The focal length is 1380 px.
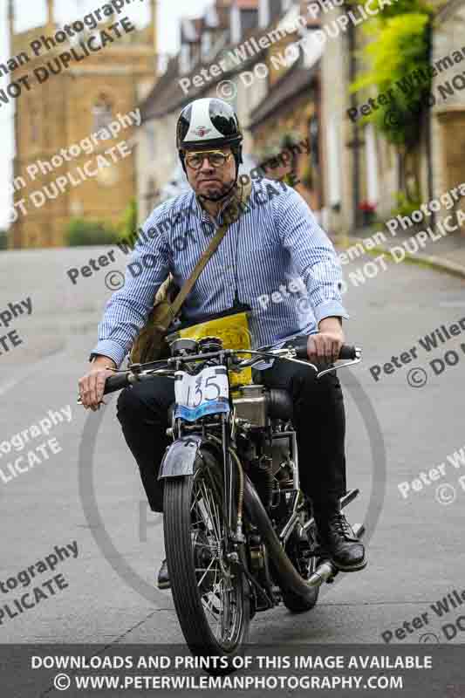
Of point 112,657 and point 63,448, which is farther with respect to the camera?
point 63,448

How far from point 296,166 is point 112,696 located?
1927 inches

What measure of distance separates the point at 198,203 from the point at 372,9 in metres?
29.2

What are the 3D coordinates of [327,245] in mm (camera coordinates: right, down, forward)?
(364, -396, 5301)

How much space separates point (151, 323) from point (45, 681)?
1432 mm

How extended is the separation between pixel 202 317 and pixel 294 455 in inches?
25.1

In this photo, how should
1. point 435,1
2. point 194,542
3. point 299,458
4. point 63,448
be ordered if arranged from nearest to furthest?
point 194,542 < point 299,458 < point 63,448 < point 435,1

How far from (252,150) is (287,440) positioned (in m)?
60.6

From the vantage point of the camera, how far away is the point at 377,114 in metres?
35.7

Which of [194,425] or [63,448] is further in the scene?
[63,448]

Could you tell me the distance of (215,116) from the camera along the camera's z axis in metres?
5.11

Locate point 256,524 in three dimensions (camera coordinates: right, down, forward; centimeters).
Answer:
(8, 61, 480)

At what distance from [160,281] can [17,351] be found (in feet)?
41.0

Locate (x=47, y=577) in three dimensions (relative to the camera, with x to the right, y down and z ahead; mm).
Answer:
(-878, 1083, 6566)

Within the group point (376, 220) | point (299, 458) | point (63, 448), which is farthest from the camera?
point (376, 220)

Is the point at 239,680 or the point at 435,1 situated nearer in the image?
the point at 239,680

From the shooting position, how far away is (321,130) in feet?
159

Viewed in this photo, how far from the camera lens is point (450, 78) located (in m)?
29.9

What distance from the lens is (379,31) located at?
33.5m

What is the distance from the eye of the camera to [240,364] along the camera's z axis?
187 inches

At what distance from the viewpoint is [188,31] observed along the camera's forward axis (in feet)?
259

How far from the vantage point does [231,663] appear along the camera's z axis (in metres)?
4.63

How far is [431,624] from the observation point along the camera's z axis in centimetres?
534
